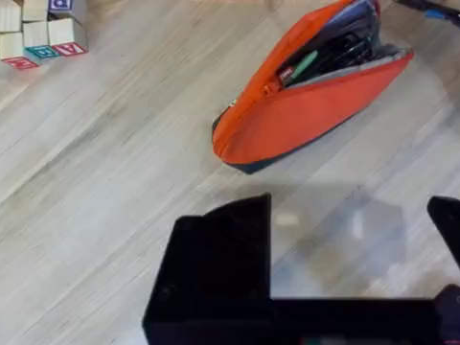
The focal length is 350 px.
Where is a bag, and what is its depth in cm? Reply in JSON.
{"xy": [303, 96], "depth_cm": 33.6}
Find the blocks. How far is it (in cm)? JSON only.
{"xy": [30, 34], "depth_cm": 40.9}
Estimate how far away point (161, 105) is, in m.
0.427
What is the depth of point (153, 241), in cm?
41.1
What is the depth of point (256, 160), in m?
0.383
